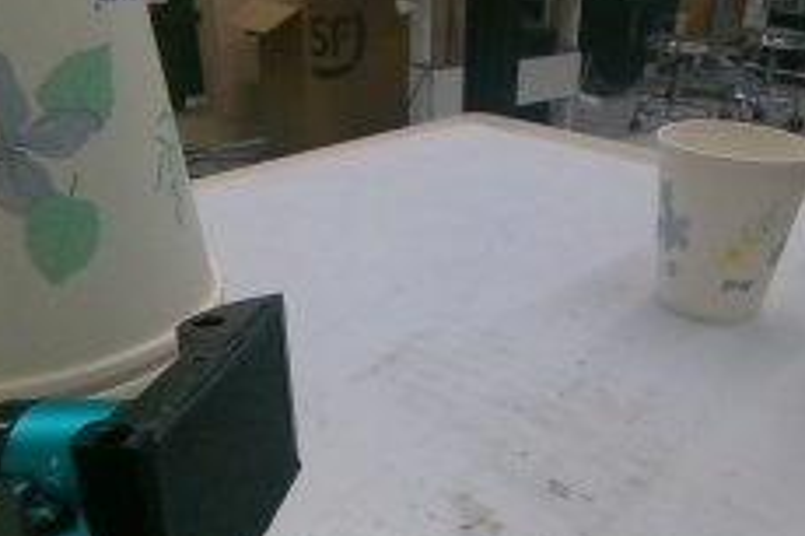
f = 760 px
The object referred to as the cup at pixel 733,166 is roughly 97mm long.
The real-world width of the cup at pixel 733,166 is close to 58mm.
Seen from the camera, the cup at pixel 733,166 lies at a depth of 318mm.
